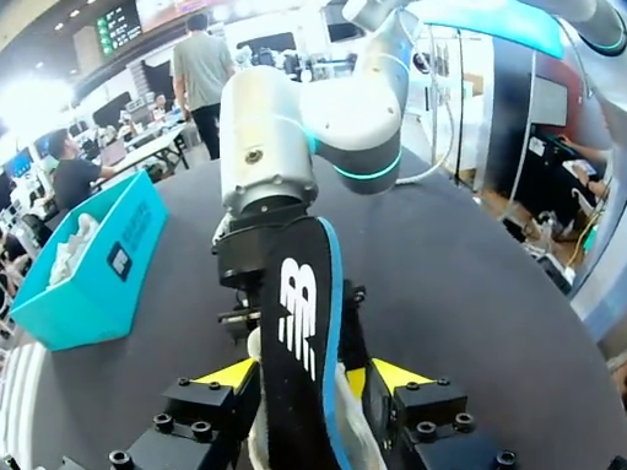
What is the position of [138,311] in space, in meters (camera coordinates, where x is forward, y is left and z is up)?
(0.352, 0.298, -0.120)

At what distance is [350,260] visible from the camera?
36.3cm

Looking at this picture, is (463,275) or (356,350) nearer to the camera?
(356,350)

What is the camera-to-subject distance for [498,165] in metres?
1.501

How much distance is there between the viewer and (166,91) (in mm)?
4238

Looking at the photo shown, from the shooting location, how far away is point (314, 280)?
11.7 cm

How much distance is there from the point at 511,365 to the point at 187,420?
0.304 metres

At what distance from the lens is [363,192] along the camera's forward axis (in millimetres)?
355

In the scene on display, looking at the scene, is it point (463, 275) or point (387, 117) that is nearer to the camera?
point (387, 117)

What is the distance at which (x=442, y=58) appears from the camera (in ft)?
8.133

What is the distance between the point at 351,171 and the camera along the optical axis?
12.10 inches

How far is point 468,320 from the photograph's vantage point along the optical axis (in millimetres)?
254

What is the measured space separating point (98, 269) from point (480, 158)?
2106 millimetres

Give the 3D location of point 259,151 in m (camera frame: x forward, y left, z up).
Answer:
(0.224, 0.048, 0.076)

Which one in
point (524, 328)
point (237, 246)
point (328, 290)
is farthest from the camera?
point (524, 328)

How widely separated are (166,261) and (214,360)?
254 millimetres

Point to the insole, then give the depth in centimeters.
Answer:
(302,295), 12.2 centimeters

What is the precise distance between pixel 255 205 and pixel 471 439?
0.219m
